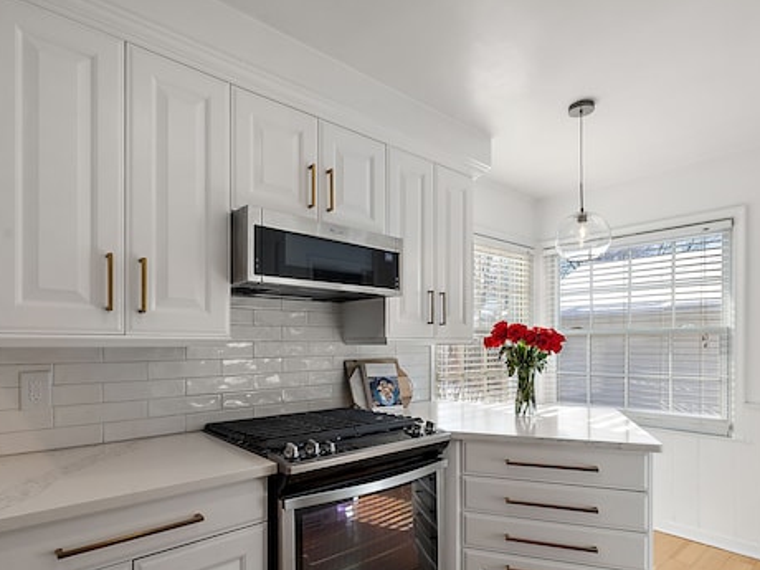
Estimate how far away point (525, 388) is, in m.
2.387
